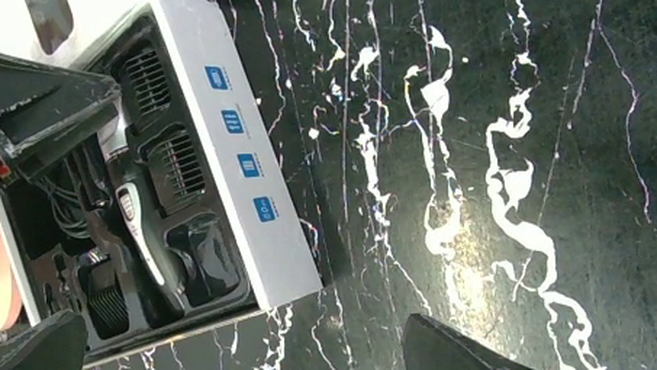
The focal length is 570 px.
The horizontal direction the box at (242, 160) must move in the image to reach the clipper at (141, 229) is left.
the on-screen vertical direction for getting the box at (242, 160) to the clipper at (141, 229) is down
